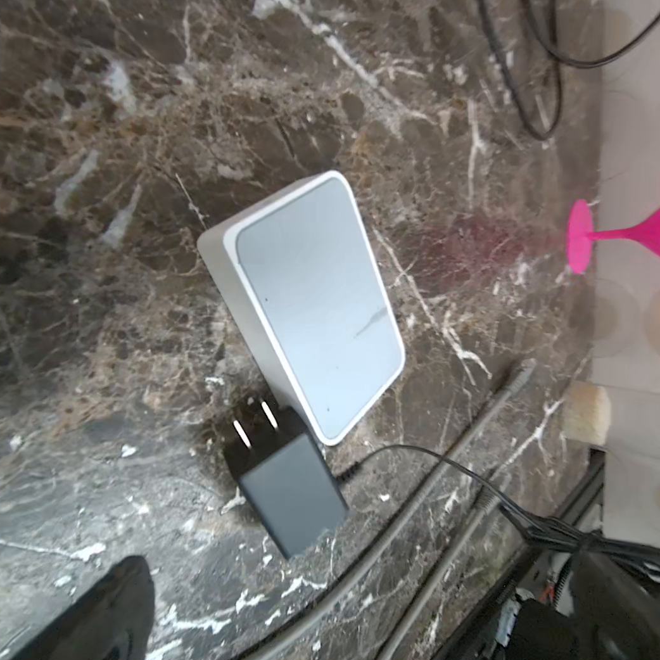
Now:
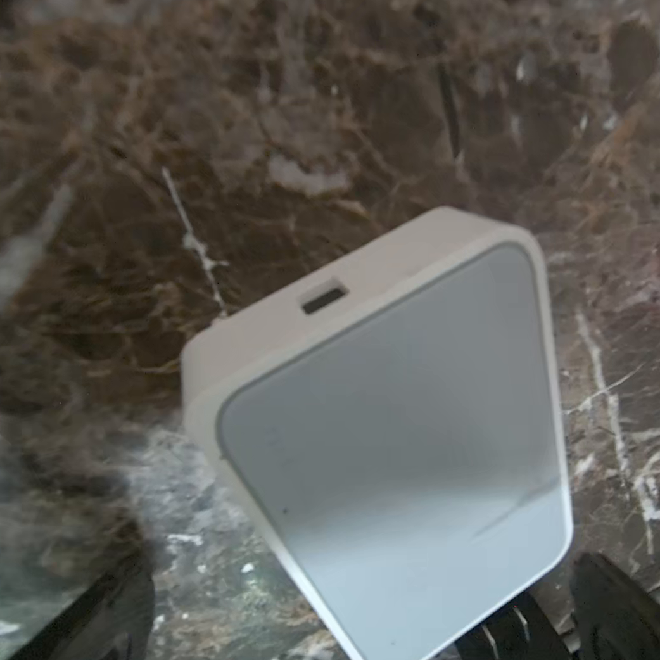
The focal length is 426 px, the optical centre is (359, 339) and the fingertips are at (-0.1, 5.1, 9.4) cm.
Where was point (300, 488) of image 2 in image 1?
[272, 285]
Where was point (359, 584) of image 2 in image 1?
[310, 359]
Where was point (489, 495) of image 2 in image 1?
[355, 310]
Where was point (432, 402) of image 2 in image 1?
[318, 253]
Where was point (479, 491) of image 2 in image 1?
[349, 305]
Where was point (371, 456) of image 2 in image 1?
[298, 279]
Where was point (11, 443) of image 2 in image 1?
[124, 321]
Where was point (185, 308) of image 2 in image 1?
[194, 240]
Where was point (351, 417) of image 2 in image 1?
[287, 257]
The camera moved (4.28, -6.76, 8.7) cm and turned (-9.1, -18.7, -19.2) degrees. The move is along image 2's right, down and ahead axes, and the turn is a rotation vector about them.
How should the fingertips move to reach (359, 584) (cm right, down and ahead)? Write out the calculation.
In image 1: (310, 359)
Lens distortion: small
Without the rotation = (310, 359) rotated by (9.1, 18.7, 19.2) degrees = (456, 298)
Parallax in y = 298 - 584 = -286 px
Pixels from centre = 298 - 339 = -41 px
Depth = (focal length · move down - pixels from centre · move ahead) / parallax = (426 · (-6.76) - (-41) · 8.7) / (-286) = (-2879.76 - (-356.7)) / (-286) = -2523.06 / (-286) = 8.8 cm
Right of the camera ≈ 0.0 cm
Down from the camera ≈ 4.8 cm
From the fingertips = (right, down, depth) - fingertips = (0.0, 4.8, 8.8) - (-0.1, 5.1, 9.4) = (0.1, -0.3, -0.6) cm
Is that point where the fingertips would close? yes
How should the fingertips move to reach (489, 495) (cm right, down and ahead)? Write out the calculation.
In image 1: (355, 310)
Lens distortion: small
Without the rotation = (355, 310) rotated by (9.1, 18.7, 19.2) degrees = (521, 263)
Parallax in y = 263 - 495 = -232 px
Pixels from centre = 263 - 339 = -76 px
Depth = (focal length · move down - pixels from centre · move ahead) / parallax = (426 · (-6.76) - (-76) · 8.7) / (-232) = (-2879.76 - (-661.2)) / (-232) = -2218.56 / (-232) = 9.6 cm
Right of the camera ≈ 2.9 cm
Down from the camera ≈ 3.3 cm
From the fingertips = (right, down, depth) - fingertips = (2.9, 3.3, 9.6) - (-0.1, 5.1, 9.4) = (3.0, -1.8, 0.2) cm
Is that point where the fingertips would close? maybe
